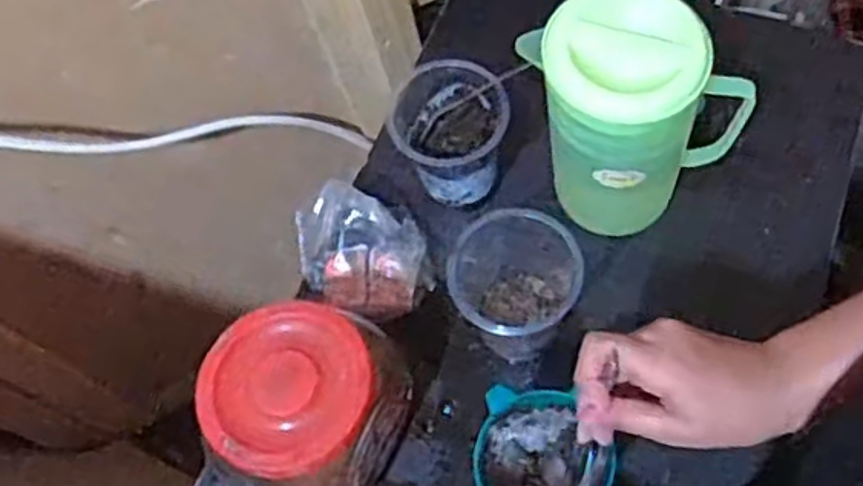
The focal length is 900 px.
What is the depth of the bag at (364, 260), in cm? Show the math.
Edge pixels: (364, 192), (365, 317)
Actual span ≈ 9.7 cm
Apparent span = √((365 - 364)² + (317 - 192)²) = 125 px
Depth = focal length × actual span / apparent span = 900 × 9.7 / 125 = 69.8 cm
